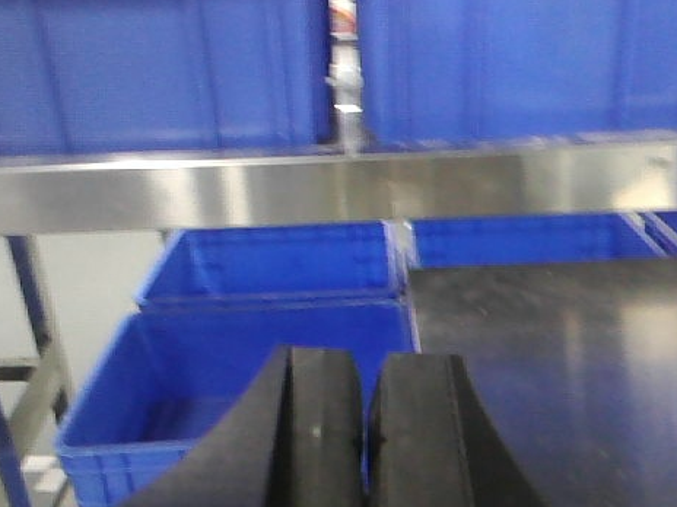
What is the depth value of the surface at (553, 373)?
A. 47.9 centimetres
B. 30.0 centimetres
A. 47.9 centimetres
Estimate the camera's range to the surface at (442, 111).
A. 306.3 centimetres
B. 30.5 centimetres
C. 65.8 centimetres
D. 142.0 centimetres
C. 65.8 centimetres
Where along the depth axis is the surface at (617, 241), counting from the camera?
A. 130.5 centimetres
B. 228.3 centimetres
A. 130.5 centimetres
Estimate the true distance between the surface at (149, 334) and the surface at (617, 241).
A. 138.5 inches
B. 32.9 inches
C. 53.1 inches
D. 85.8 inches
B. 32.9 inches
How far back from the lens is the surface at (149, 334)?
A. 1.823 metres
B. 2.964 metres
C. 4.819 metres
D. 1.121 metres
D. 1.121 metres
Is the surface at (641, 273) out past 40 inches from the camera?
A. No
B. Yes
A. No
